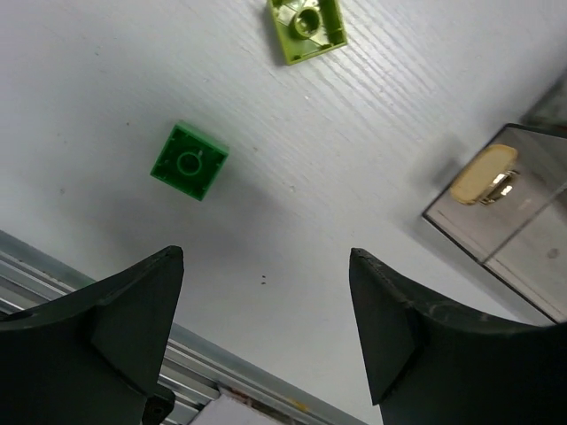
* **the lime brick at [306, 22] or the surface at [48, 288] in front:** the lime brick at [306, 22]
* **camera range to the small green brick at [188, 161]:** 193 mm
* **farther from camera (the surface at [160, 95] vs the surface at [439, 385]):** the surface at [160, 95]
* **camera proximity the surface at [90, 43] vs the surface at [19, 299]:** the surface at [90, 43]
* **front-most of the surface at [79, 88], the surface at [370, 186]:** the surface at [79, 88]
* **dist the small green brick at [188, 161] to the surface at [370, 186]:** 116 mm
